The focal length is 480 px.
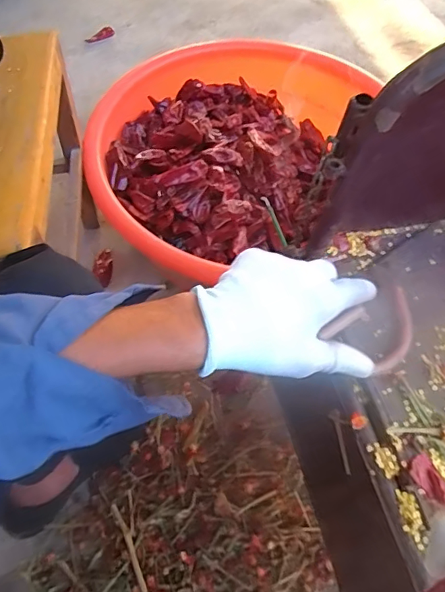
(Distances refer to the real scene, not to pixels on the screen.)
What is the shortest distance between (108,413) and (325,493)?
0.486m

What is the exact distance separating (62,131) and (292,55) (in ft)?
1.701

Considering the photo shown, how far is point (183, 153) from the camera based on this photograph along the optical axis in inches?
32.28

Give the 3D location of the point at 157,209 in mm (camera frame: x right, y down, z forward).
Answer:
(-107, -141, 749)

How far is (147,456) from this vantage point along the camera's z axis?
761 mm

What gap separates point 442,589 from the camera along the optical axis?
0.286m

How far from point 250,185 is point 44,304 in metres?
0.561

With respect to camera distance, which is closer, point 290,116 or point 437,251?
point 437,251

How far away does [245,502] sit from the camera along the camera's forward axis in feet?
2.405

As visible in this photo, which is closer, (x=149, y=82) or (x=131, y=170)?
(x=131, y=170)

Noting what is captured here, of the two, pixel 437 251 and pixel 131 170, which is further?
pixel 131 170

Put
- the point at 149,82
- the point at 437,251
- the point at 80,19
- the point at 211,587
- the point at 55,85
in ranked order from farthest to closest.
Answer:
the point at 80,19 → the point at 149,82 → the point at 211,587 → the point at 55,85 → the point at 437,251

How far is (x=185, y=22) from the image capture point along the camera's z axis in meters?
1.324

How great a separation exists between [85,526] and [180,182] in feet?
1.723

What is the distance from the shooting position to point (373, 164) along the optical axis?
38.9 cm

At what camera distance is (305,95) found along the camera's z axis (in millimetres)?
1026

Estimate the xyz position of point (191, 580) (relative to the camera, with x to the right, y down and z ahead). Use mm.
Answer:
(-49, 362, 690)

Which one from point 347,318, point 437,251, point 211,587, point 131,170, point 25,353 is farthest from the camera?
point 131,170

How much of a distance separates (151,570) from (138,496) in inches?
3.48

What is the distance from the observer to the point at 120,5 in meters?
1.316

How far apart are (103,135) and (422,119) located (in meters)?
0.616

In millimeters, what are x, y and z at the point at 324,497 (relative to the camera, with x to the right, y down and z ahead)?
(134, 276, 767)

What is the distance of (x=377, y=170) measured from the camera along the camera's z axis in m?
0.400
